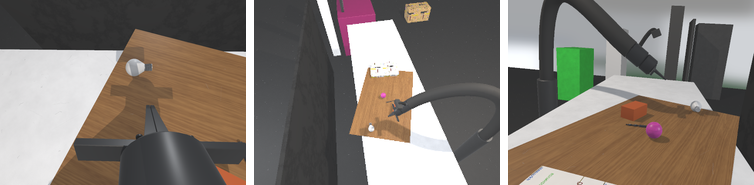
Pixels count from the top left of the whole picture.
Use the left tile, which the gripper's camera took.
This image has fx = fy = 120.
How far are the pincers' tips from the bulb near (137, 67)? In centimeters, please.
Answer:
That's about 12.8 cm.
